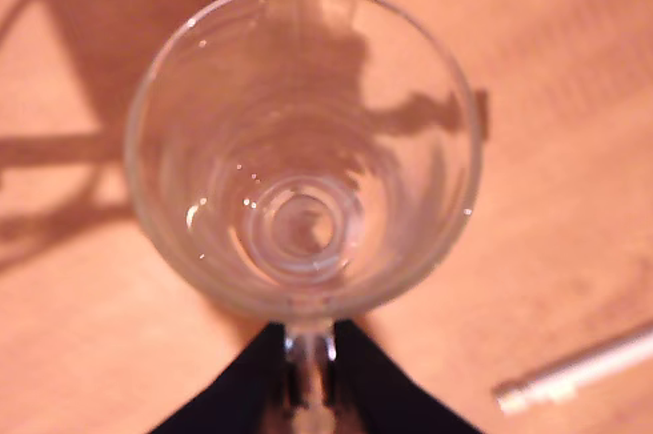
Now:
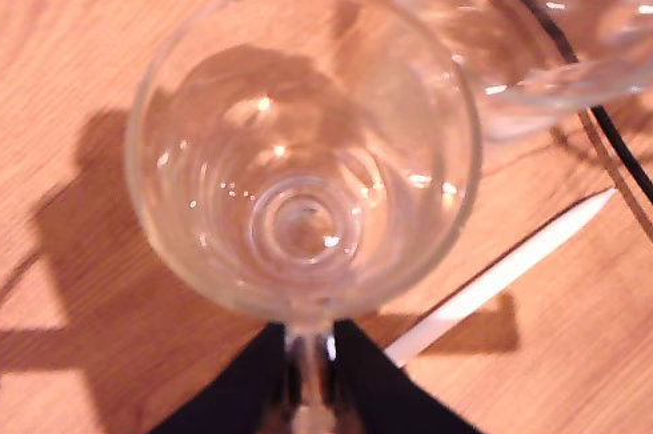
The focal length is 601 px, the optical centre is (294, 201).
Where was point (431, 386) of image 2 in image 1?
[622, 394]
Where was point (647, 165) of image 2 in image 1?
out of view
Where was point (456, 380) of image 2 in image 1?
[644, 393]
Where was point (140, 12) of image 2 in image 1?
out of view
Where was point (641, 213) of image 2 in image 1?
out of view
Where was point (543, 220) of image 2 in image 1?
out of view
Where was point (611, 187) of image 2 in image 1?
out of view
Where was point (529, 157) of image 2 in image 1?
out of view
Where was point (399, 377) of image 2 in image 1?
on the gripper
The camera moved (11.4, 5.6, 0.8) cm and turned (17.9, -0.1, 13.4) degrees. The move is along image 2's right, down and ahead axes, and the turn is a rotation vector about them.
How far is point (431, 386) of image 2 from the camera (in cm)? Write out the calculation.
In image 1: (622, 394)
Lens distortion: small
Corrected for the turn = (622, 394) rotated by (-17.9, 0.1, -13.4) degrees = (736, 529)
Disparity in x = 736 - 431 = 305 px
Pixels from centre = 736 - 294 = 442 px
Depth = (focal length × move right - pixels from centre × move ahead) / disparity = (601 × 11.4 - 442 × 0.8) / 305 = (6851.4 - 353.6) / 305 = 6497.8 / 305 = 21.3 cm
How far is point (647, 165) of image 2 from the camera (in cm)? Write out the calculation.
In image 1: out of view, so can't triangulate
Estimated depth ≈ 23.4 cm
